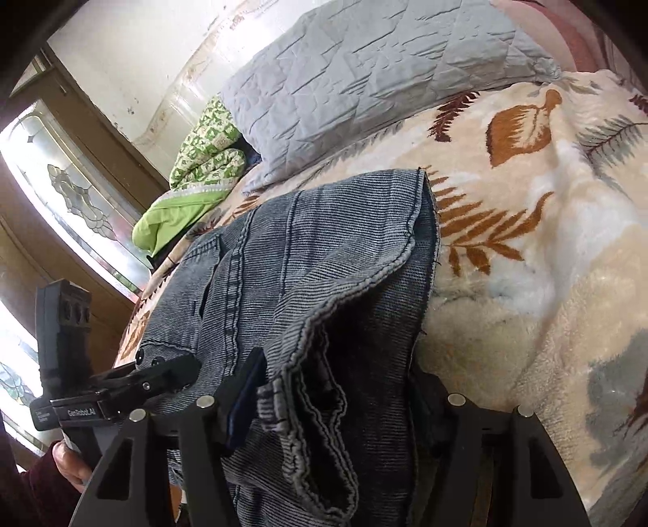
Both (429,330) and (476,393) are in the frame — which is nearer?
(476,393)

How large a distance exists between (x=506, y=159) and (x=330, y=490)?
0.241 m

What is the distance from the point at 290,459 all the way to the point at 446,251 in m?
0.129

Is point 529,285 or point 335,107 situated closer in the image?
point 529,285

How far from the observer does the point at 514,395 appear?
0.225ft

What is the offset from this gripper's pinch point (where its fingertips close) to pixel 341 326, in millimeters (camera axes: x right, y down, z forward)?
(4, -21, -38)

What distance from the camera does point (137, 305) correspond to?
0.579 meters

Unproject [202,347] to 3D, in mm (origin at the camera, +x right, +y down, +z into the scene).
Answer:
(-83, 41, 146)

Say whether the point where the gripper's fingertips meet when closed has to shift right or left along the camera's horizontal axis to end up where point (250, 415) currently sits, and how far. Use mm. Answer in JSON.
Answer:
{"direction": "left", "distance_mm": 30}

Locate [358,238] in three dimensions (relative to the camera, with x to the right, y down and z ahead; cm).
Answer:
(1.5, -2.3, 11.8)

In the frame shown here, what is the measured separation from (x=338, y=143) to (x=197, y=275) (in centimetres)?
30.7

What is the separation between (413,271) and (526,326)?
0.058m

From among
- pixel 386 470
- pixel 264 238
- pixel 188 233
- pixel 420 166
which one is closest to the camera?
pixel 386 470

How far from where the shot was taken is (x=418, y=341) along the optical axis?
0.364ft

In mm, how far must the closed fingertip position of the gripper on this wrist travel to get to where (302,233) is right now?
67

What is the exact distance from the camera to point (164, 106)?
2.405 ft

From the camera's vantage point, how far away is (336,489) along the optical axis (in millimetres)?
64

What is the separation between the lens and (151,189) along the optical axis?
952 millimetres

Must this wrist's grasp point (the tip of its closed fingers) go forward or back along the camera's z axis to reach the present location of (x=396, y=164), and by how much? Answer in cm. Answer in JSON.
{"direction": "forward", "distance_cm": 10.6}

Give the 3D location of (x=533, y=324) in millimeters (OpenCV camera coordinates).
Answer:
(88, 16, 79)

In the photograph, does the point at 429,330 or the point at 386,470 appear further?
the point at 429,330

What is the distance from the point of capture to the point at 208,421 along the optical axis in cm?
6.4

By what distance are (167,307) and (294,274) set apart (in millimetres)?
125

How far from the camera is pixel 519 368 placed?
0.073m

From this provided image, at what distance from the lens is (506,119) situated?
173mm

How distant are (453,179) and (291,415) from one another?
0.197m

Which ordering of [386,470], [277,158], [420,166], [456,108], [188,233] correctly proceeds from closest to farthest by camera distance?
[386,470]
[420,166]
[456,108]
[277,158]
[188,233]
